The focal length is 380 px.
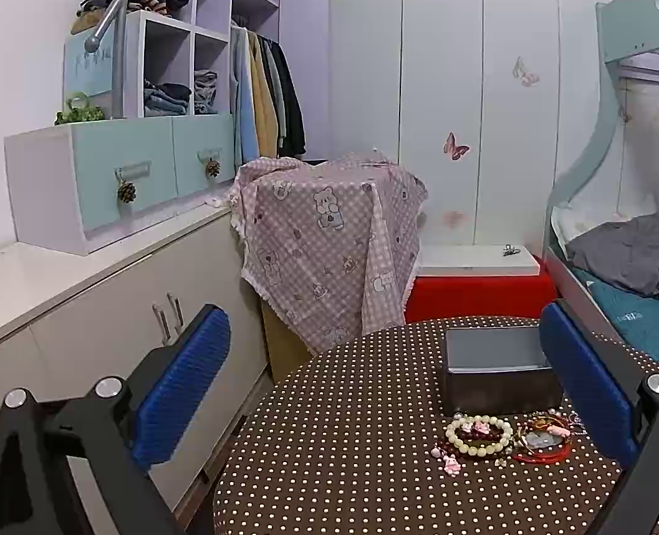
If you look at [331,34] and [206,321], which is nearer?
[206,321]

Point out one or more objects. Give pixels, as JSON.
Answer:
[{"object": "bracelet", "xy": [478, 436]}]

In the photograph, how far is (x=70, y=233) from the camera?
753 mm

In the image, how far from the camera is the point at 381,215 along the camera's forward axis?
1135 millimetres

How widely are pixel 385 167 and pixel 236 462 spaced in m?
1.31

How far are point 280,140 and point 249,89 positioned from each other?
0.29m

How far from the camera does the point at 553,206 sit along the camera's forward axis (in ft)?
5.36

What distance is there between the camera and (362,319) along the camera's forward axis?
1196 millimetres

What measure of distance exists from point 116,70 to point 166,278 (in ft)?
1.76

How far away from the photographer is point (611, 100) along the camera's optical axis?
1368 millimetres

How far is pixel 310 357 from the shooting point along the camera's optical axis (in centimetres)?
139.8

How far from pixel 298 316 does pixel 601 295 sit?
42.42 inches

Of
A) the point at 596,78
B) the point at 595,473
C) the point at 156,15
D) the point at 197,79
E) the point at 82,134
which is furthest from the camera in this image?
the point at 596,78

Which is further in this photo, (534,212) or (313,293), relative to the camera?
(534,212)

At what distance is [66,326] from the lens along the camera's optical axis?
59.3 centimetres

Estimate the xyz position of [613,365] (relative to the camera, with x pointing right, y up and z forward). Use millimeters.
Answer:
(63, -26, 69)

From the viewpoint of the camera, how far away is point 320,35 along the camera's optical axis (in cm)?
155.8

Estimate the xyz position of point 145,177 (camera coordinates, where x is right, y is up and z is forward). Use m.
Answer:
(-0.489, 0.212, 0.911)
